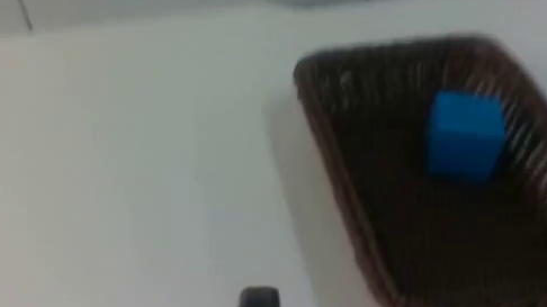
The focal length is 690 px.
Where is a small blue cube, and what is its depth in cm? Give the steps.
Location: (466, 126)
Endpoints: (461, 180), (471, 94)
Apparent span = √((471 - 461)² + (180 - 94)²) = 87 px
Physical span ≈ 7.0 cm
Depth = focal length · physical span / apparent span = 690 · 7.0 / 87 = 55.5 cm
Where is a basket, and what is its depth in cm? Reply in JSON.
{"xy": [462, 260], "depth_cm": 50.3}
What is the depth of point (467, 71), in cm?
62.5
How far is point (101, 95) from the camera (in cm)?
67.8
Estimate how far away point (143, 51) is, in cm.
73.4
